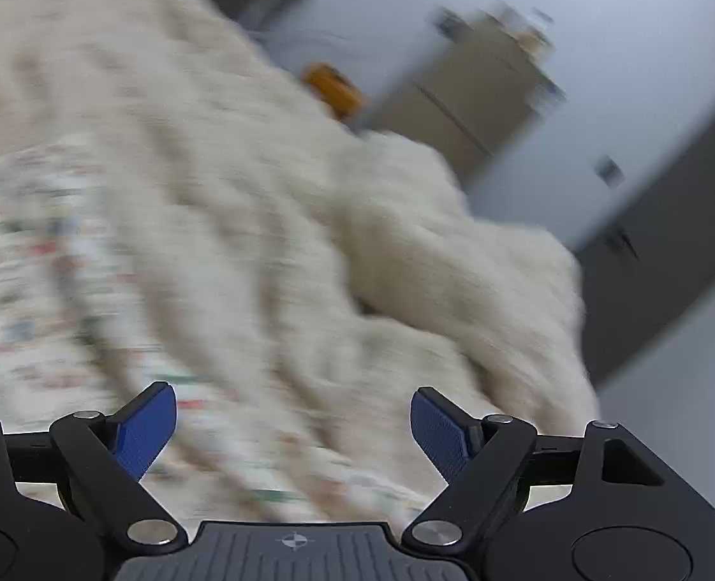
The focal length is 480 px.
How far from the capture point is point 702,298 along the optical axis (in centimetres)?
196.7

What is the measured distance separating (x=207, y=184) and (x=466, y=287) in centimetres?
31.1

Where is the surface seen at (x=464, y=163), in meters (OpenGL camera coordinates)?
(0.365, 0.421, -1.544)

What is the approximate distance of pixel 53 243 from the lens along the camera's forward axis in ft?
1.042

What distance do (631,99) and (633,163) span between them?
27.7 cm

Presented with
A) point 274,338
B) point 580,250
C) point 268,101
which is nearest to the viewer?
point 274,338

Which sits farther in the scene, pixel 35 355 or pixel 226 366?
pixel 226 366

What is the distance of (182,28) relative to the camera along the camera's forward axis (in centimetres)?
81.8

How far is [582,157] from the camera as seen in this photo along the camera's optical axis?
178.0 cm

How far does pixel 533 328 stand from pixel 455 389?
0.446ft

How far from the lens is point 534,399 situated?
1.627ft

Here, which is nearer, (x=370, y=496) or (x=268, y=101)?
(x=370, y=496)

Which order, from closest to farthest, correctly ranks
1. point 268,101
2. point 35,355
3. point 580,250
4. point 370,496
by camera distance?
1. point 35,355
2. point 370,496
3. point 268,101
4. point 580,250

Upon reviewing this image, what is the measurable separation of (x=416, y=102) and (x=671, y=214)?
4.357 ft

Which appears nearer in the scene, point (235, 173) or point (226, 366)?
point (226, 366)

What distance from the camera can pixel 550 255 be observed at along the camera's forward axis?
0.696 metres

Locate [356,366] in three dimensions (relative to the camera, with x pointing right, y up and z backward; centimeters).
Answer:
(0.0, -7.3, -46.0)

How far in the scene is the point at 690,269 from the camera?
6.317 feet

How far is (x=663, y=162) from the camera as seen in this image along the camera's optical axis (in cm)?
174.2

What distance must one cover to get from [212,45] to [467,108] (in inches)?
34.10

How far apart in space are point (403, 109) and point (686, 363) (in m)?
1.732

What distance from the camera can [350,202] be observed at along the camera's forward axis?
0.622 m

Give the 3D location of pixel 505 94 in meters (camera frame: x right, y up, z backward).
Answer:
(0.486, 0.612, -1.381)
